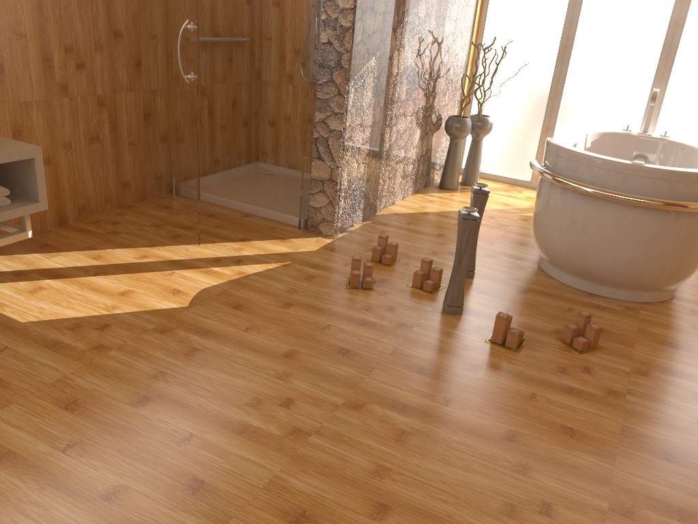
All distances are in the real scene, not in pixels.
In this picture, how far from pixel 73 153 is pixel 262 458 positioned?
2213mm

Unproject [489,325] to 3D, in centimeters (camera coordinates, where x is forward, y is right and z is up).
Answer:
(261, 60, -27)

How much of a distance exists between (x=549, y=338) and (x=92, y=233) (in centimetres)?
232

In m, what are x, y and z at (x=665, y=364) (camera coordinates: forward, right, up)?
(2.43, 1.28, -0.41)

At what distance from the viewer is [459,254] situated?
101 inches

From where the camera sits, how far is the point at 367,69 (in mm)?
3205

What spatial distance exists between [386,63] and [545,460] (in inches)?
92.6

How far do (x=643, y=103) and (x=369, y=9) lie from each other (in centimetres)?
243

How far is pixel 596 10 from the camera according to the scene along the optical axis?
4.34 metres

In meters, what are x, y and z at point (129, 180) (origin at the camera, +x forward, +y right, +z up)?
(3.58, -1.30, 0.48)

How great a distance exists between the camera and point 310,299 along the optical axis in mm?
2677

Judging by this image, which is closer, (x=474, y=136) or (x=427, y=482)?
(x=427, y=482)

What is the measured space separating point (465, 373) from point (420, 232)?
1535mm

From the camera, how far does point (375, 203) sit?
377cm

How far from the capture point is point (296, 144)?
450cm

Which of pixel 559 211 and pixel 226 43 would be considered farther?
pixel 226 43

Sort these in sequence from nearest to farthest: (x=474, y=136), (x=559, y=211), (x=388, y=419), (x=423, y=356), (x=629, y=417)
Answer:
(x=388, y=419) → (x=629, y=417) → (x=423, y=356) → (x=559, y=211) → (x=474, y=136)

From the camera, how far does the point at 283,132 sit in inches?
178

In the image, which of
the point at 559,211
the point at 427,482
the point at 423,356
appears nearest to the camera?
the point at 427,482

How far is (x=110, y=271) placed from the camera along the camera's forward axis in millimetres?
2764

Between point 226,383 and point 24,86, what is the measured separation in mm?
1856

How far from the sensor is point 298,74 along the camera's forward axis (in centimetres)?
432
